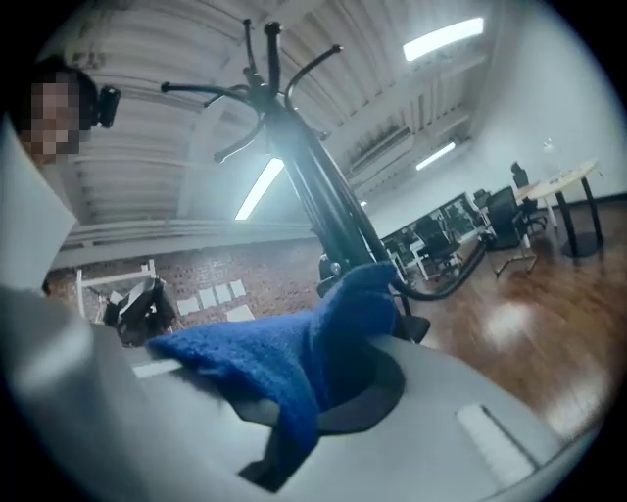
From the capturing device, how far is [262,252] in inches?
129.95

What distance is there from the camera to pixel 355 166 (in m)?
2.787

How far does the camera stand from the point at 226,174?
1913mm

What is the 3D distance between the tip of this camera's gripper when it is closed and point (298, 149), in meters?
0.177

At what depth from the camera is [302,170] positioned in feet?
0.506

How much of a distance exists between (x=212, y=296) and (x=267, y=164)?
2.217 metres

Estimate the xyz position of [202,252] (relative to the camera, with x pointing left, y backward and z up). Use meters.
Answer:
(2.067, -2.301, -0.090)

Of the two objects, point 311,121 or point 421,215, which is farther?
point 421,215

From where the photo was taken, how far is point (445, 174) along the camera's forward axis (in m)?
3.396

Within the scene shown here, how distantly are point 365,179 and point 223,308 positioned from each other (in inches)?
158.40

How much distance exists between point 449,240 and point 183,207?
450.9 centimetres

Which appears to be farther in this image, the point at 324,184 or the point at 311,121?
the point at 311,121

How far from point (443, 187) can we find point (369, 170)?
9.264ft

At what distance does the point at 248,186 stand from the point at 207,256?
1468 millimetres

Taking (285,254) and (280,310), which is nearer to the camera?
(280,310)

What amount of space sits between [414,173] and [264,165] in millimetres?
4453

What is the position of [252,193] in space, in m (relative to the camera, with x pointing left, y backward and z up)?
(0.832, -1.777, 0.701)

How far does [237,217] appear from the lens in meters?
2.090

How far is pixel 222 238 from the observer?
2.705 metres

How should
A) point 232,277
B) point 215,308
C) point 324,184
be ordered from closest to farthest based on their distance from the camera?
point 324,184 < point 215,308 < point 232,277

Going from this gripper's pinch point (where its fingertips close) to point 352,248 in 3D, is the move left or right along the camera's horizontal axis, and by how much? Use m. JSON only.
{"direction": "right", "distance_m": 0.042}

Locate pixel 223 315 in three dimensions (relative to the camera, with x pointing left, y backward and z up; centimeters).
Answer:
(154.3, -211.5, -113.2)

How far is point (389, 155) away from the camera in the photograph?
2.613m

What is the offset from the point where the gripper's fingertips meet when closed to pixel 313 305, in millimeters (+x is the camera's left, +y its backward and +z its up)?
(77, -3570, -1443)

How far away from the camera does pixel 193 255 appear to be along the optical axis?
7.078ft

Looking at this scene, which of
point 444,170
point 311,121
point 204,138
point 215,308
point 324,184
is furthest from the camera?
point 444,170

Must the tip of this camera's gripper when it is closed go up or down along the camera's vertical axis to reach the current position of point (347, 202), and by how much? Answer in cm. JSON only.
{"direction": "up", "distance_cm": 9.8}
